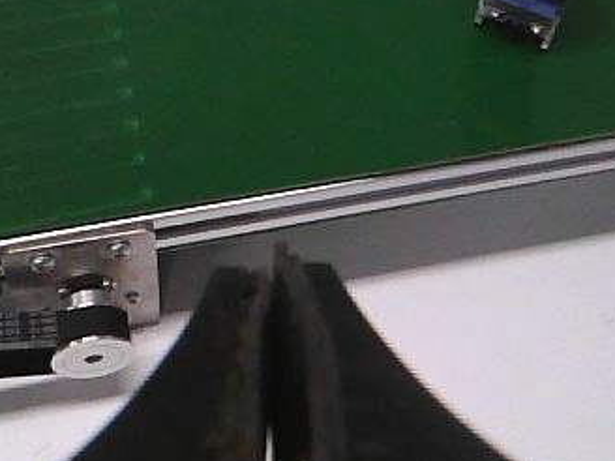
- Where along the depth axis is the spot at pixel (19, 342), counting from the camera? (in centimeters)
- 30 cm
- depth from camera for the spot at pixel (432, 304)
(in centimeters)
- 37 cm
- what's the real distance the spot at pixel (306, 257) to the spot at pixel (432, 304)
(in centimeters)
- 6 cm
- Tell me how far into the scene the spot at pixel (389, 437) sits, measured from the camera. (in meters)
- 0.08 m
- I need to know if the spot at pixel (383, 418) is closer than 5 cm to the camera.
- no
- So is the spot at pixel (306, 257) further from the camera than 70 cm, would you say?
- no
